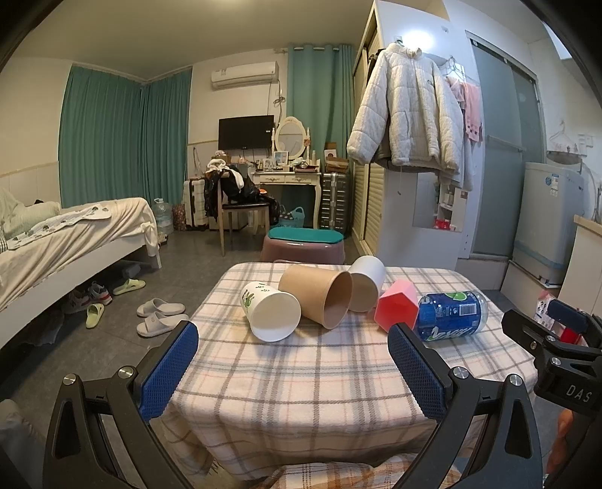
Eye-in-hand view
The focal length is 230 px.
Prompt: Find a dressing table. Give the pixel, then the depth in inches.
Response: (286, 178), 94 in

Prompt: Where in the image can you see a plaid-covered table?
Response: (301, 380)

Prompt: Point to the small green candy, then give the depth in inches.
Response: small green candy not found

Prompt: Which object, the teal cushion or the spot at pixel (264, 361), has more distance to the camera?
Response: teal cushion

Prompt: Distance of the spot at pixel (243, 417) from the lens? Answer in inches. A rough figure will do.
Response: 7

